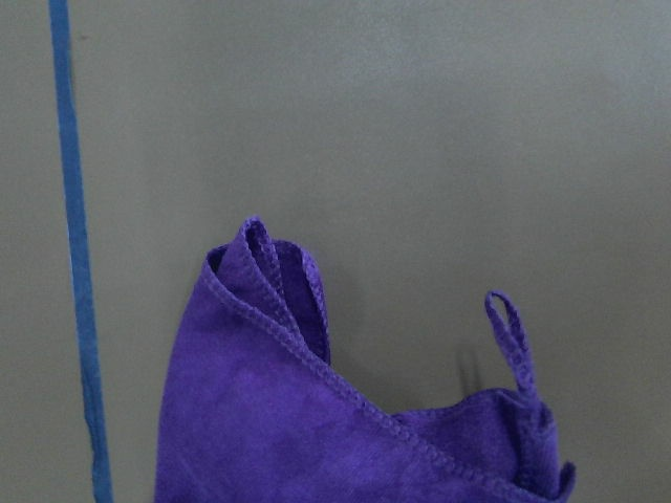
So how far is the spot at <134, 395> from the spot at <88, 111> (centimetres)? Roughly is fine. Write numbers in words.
Fourteen centimetres.

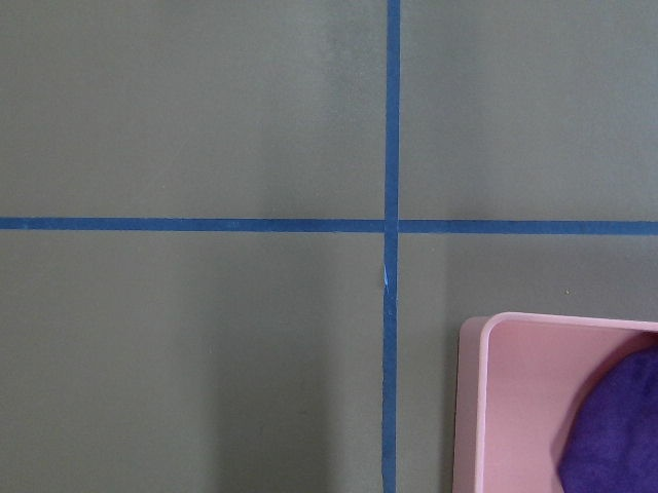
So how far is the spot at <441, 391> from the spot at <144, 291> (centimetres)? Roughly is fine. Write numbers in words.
Twenty-four centimetres.

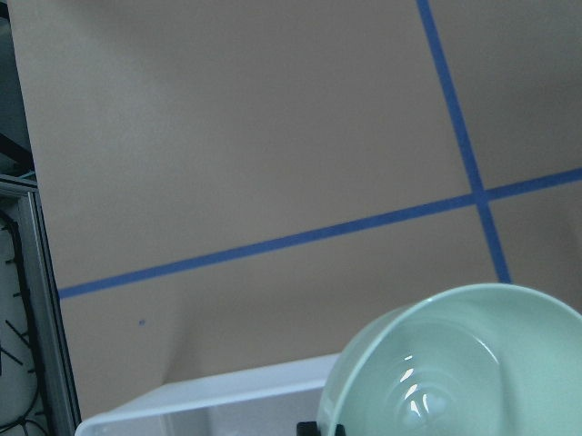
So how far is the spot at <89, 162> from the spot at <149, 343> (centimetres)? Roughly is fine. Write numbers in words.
Eighteen centimetres.

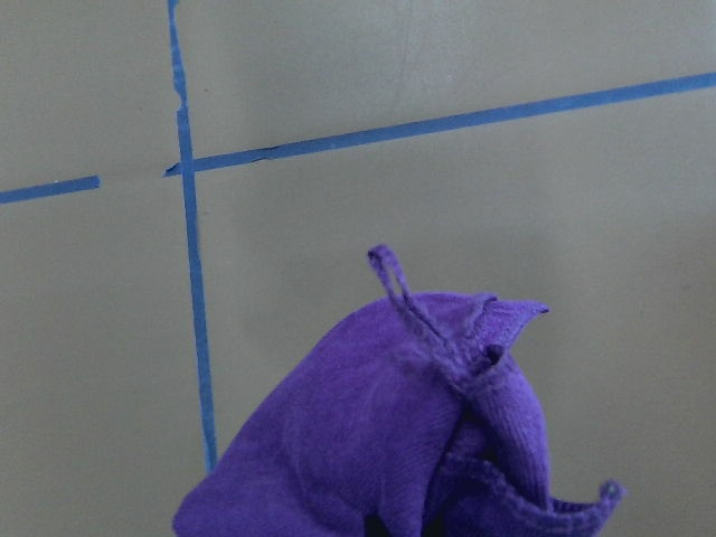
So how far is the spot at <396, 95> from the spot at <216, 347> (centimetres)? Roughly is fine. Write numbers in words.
Twenty-three centimetres.

